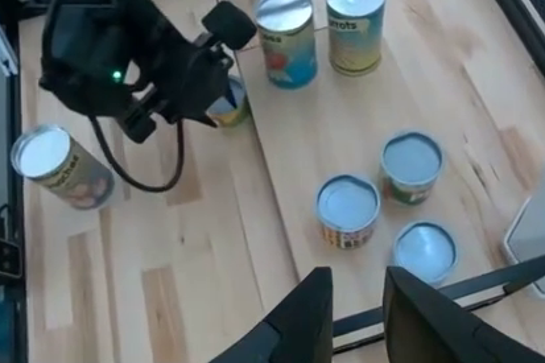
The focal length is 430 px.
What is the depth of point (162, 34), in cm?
41.3
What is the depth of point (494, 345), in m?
0.066
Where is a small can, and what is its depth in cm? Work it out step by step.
Pixel: (50, 159)
Edge pixels: (49, 190), (78, 143)
Apparent size = √((78 − 49)² + (190 − 143)²) = 55 px
Real size ≈ 6.4 cm
Distance = focal length × real size / apparent size = 430 × 6.4 / 55 = 50.0 cm
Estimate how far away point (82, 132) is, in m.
0.604
